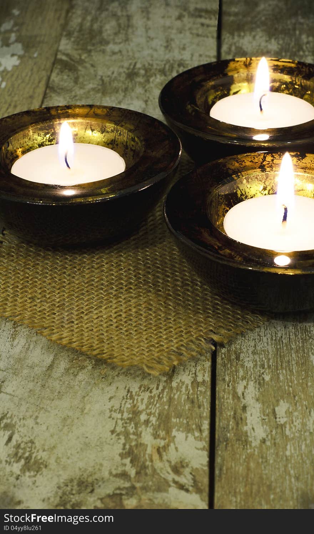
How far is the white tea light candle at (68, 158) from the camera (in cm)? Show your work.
Edge pixels: (11, 167), (125, 166)
Real size: about 3.5 cm
Size in the image = sqrt((125 - 11)^2 + (167 - 166)^2) = 114 px
Focal length: about 1350 px
Depth = focal length * real size / size in the image = 1350 * 3.5 / 114 = 41.4 cm
